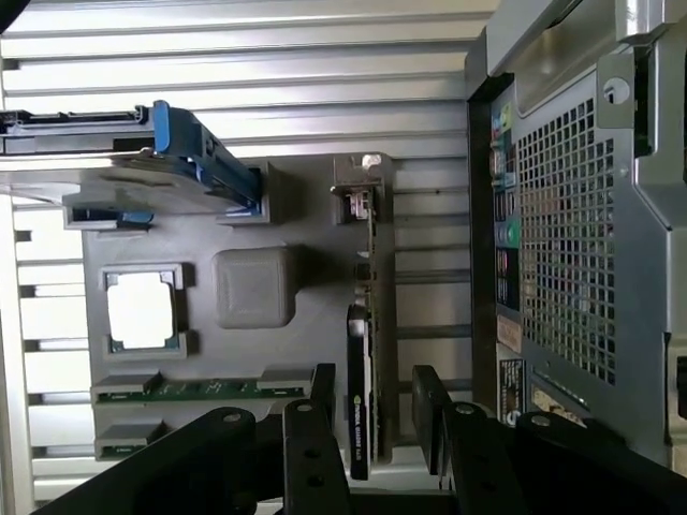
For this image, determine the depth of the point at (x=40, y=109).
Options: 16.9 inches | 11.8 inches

11.8 inches

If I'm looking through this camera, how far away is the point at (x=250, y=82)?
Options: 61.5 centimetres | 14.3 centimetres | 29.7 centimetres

29.7 centimetres

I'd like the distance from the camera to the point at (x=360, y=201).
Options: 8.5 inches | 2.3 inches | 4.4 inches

8.5 inches

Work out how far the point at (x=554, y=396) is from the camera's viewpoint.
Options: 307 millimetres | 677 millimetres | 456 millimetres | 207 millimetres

207 millimetres

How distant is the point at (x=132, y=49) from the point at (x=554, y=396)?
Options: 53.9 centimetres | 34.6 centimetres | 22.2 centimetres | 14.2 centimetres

34.6 centimetres

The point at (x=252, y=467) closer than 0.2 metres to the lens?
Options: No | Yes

Yes

